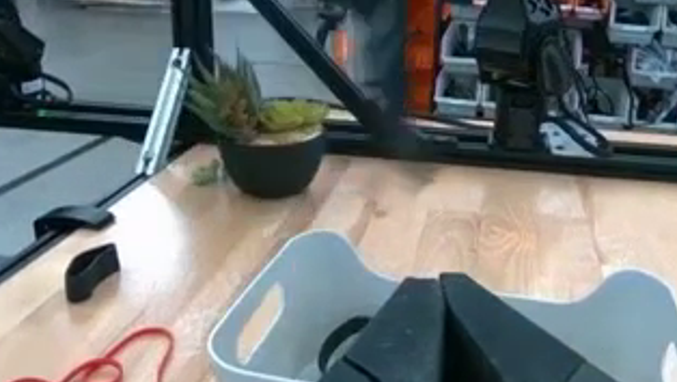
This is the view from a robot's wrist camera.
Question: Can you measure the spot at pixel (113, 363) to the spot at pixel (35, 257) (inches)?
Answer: It comes to 6.3 inches.

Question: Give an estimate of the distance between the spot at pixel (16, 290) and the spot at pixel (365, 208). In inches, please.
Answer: 11.2 inches

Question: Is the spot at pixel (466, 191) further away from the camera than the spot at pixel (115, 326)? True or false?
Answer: true

